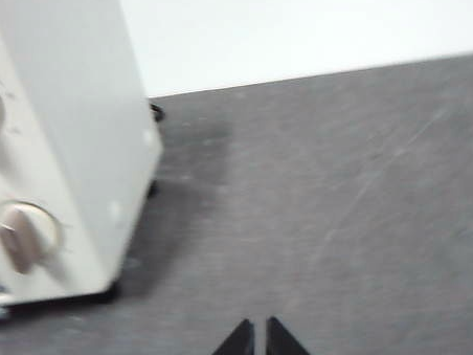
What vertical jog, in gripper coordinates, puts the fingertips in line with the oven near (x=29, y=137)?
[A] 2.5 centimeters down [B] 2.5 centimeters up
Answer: [B] 2.5 centimeters up
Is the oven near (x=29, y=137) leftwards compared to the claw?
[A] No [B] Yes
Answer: [B] Yes
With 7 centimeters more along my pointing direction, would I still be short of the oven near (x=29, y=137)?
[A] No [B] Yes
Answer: [B] Yes
